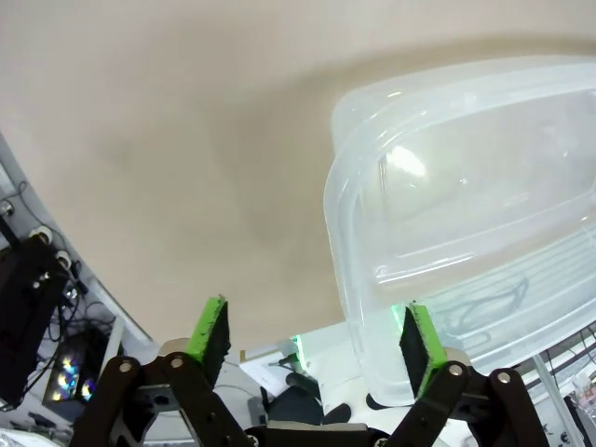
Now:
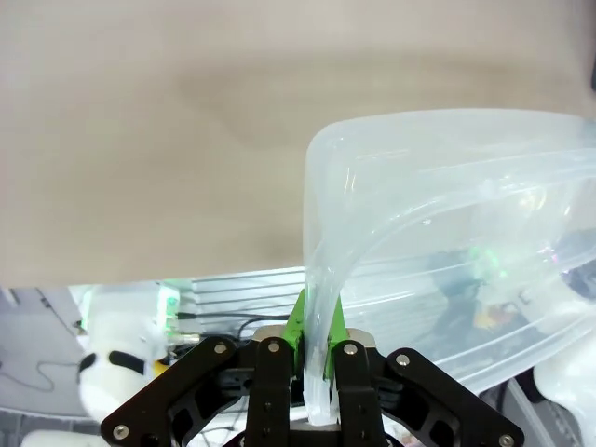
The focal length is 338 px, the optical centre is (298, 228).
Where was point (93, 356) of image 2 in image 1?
[344, 403]
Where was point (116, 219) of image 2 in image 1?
[403, 222]
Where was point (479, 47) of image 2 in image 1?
out of view
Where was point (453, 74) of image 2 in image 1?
out of view
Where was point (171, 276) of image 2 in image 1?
[456, 279]
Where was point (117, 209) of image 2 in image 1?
[406, 209]
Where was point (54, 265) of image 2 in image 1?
[293, 309]
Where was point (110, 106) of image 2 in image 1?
[400, 54]
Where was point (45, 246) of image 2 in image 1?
[280, 287]
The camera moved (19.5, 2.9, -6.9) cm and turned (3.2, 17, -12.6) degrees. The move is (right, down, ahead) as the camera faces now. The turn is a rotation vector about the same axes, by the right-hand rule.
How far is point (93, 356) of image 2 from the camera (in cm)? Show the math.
Match in image 1: (344, 403)
Lens distortion: too large to triangulate
Depth ≈ 39.1 cm
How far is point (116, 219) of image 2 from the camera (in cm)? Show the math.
Match in image 1: (403, 222)
Lens distortion: too large to triangulate
Depth ≈ 32.5 cm
